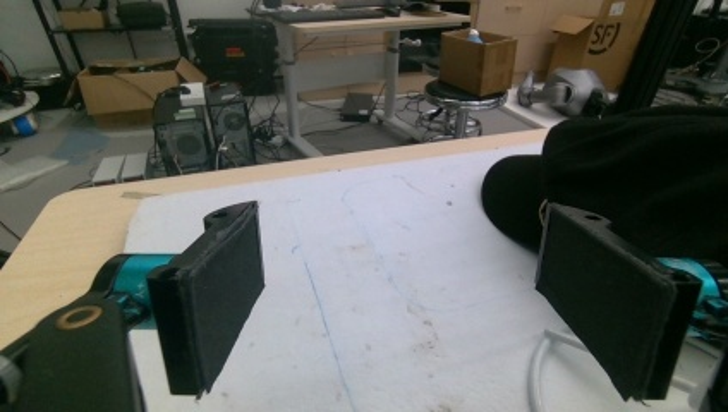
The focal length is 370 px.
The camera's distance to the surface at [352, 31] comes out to 135 cm.
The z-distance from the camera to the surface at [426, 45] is 197 cm.
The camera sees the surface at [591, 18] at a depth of 244 cm.
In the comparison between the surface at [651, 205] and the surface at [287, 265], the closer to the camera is the surface at [651, 205].
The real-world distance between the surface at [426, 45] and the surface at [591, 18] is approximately 132 cm.
